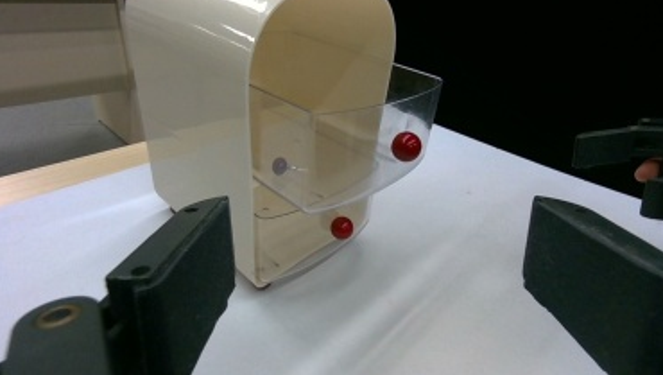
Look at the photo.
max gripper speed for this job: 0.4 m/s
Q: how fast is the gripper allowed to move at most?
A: it's allowed to move at up to 0.4 m/s.
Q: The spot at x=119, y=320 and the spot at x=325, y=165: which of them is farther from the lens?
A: the spot at x=325, y=165
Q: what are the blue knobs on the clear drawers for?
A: the knobs are actually red, not blue, and they look like they're for pulling the drawers open.
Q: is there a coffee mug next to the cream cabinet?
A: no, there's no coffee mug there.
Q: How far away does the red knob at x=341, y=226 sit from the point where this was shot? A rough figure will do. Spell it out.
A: twenty-nine centimetres
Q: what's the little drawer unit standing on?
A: a white tabletop
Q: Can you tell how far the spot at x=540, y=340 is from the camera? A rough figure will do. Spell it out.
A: twenty-nine centimetres
